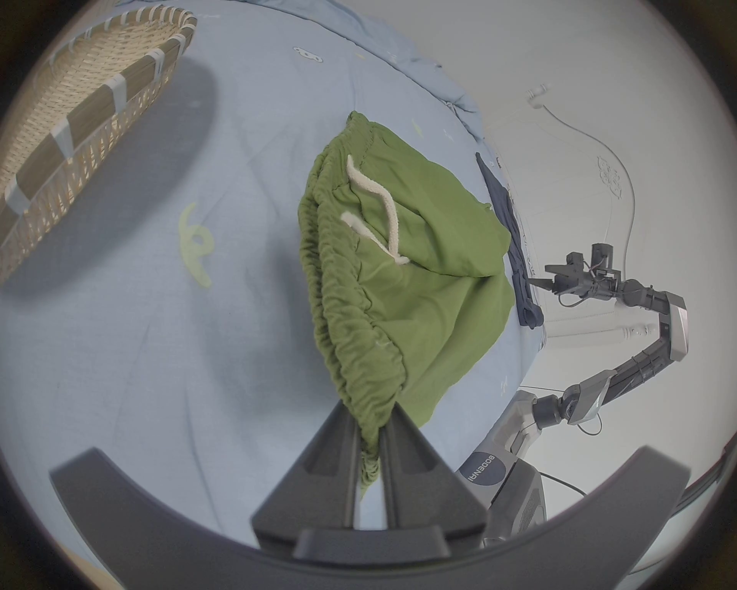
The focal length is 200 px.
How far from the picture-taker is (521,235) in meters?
0.786

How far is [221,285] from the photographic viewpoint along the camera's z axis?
0.101 meters

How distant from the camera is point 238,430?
0.297ft

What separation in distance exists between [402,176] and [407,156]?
0.053 m

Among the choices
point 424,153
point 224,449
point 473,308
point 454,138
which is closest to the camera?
point 224,449

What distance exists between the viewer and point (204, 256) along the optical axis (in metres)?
0.096

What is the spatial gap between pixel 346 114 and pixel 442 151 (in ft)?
0.873

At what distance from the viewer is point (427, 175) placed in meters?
0.206

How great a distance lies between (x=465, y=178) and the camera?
0.413m

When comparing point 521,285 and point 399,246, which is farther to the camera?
point 521,285

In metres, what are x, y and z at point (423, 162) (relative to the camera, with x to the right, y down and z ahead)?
(0.064, -0.160, 0.211)

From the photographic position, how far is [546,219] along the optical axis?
2.425 feet

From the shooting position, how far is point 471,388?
261 mm

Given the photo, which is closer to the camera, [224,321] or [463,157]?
[224,321]

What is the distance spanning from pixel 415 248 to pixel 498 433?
1.318ft

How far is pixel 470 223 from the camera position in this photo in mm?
219

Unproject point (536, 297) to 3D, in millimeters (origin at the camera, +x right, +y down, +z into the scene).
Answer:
(745, 15, 732)

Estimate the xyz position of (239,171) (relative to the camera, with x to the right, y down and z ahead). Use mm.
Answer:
(-94, -88, 113)

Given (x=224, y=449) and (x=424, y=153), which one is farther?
(x=424, y=153)

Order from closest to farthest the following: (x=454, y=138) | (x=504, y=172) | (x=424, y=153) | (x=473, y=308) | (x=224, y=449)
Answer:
(x=224, y=449)
(x=473, y=308)
(x=424, y=153)
(x=454, y=138)
(x=504, y=172)

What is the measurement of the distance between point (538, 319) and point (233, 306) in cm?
81.3

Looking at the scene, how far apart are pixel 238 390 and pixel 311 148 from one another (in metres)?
0.200

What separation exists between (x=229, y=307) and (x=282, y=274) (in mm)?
40
